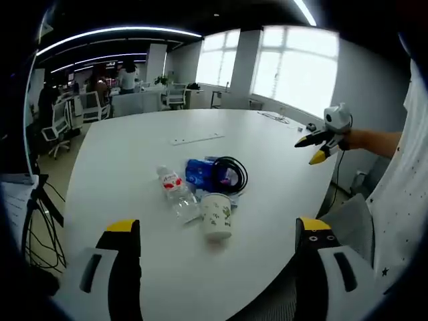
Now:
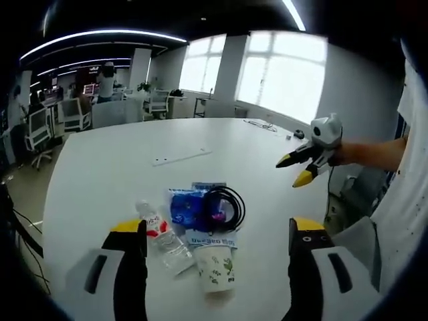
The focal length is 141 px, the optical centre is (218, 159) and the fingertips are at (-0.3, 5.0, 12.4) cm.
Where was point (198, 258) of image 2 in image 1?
[203, 204]
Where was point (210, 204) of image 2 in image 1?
[218, 171]
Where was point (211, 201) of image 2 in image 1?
[219, 169]
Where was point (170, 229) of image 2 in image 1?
[183, 183]
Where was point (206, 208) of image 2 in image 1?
[214, 174]
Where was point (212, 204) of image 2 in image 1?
[220, 172]
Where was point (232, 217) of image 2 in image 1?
[236, 182]
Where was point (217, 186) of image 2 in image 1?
[225, 157]
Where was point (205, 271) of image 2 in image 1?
[207, 214]
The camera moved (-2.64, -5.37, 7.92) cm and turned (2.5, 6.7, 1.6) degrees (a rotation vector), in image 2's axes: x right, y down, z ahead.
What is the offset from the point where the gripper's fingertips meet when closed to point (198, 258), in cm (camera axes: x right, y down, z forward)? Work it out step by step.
Match in image 1: (203, 204)
Lens distortion: too large to triangulate
Depth ≈ 18.1 cm
Right of the camera ≈ -3.0 cm
Down from the camera ≈ 15.7 cm
From the fingertips = (right, down, depth) - fingertips = (-3.0, 15.7, 18.1) - (-0.3, 5.0, 12.4) = (-2.7, 10.7, 5.7) cm
Between the fingers? no
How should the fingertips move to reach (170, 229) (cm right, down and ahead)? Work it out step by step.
Match in image 1: (183, 183)
Lens distortion: too large to triangulate
Depth ≈ 22.1 cm
Right of the camera ≈ -8.6 cm
Down from the camera ≈ 12.6 cm
From the fingertips = (right, down, depth) - fingertips = (-8.6, 12.6, 22.1) - (-0.3, 5.0, 12.4) = (-8.3, 7.6, 9.7) cm
Between the fingers? no
